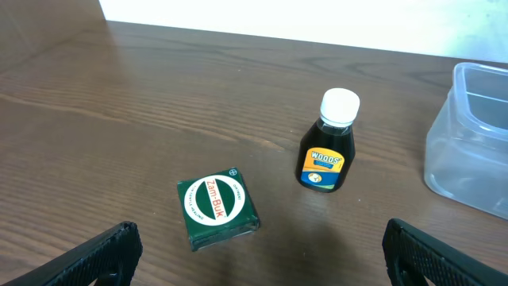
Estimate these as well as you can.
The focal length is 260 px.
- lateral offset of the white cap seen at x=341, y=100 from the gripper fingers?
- Close to 0.072 metres right.
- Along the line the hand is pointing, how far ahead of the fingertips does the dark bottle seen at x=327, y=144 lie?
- Looks like 0.141 metres.
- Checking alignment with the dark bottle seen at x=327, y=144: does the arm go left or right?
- I'd say right.
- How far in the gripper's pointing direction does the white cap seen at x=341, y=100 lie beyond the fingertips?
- Something like 0.138 metres.
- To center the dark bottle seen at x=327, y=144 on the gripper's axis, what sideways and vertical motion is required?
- Move 0.066 metres right and 0.032 metres down.
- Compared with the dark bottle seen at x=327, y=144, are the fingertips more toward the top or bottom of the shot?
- The fingertips are closer to the bottom edge than the dark bottle seen at x=327, y=144.
